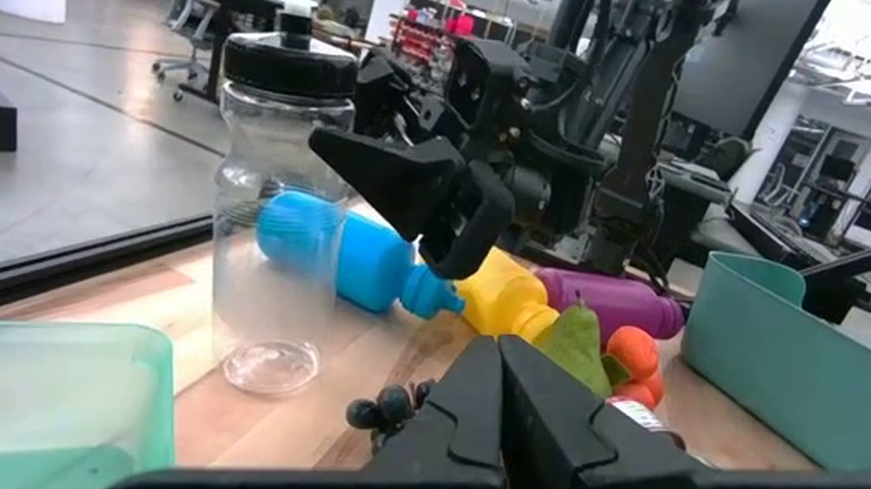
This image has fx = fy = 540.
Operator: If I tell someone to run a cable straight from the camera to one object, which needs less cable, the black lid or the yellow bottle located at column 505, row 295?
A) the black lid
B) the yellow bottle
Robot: A
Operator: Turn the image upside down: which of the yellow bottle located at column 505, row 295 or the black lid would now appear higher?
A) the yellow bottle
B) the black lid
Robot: A
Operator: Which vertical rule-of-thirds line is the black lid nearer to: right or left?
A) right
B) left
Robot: B
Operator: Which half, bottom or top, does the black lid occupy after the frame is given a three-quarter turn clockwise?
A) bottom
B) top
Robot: A
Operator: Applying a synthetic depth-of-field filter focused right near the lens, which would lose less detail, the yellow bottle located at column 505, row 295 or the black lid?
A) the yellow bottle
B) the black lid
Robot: B
